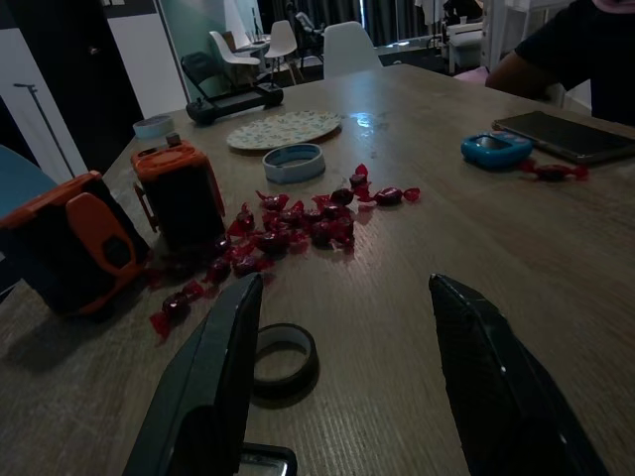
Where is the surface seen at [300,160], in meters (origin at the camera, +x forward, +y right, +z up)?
(0.544, -0.025, 0.109)

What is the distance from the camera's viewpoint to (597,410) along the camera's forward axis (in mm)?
184

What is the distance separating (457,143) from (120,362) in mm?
444

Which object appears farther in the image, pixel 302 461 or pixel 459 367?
pixel 302 461

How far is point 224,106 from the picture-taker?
81.6cm

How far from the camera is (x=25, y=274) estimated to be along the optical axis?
0.939 ft

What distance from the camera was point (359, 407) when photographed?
0.682 ft

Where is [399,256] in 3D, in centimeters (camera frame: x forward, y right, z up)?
(31.9, 6.5, -1.4)

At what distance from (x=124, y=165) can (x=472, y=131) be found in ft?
1.794

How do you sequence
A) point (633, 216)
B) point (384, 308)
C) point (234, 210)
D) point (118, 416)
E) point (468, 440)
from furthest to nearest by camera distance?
point (234, 210) > point (633, 216) > point (384, 308) > point (118, 416) > point (468, 440)

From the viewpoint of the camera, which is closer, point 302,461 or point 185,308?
point 302,461

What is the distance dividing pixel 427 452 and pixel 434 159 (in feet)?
1.188

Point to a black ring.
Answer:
(282, 355)

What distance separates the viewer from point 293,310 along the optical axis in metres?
0.284

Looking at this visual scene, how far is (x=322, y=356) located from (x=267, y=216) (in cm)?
19.1

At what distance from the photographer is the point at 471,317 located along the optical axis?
0.276 feet

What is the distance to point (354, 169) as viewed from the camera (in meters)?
0.487

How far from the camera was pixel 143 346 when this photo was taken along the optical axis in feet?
0.901
